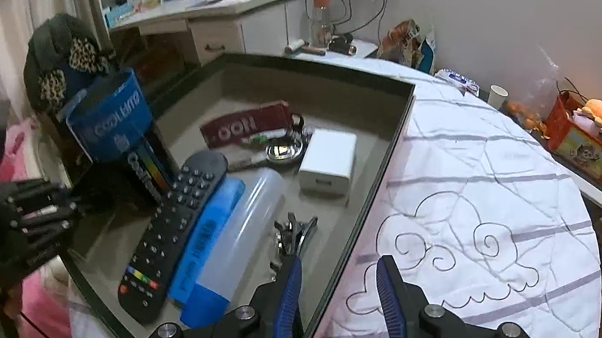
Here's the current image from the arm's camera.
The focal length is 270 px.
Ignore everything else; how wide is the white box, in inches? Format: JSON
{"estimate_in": 1.6}
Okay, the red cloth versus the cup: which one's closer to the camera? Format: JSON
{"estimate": "cup"}
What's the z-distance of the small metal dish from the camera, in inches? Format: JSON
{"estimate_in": 8.8}
